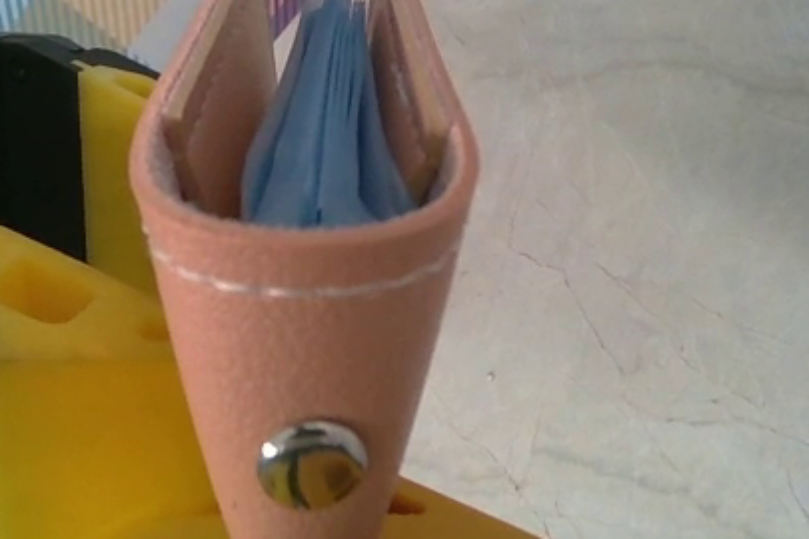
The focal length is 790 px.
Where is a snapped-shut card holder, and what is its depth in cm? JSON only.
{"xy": [298, 326], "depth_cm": 4.7}
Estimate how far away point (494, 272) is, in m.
0.400
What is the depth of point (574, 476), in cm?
32.5
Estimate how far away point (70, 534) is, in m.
0.081
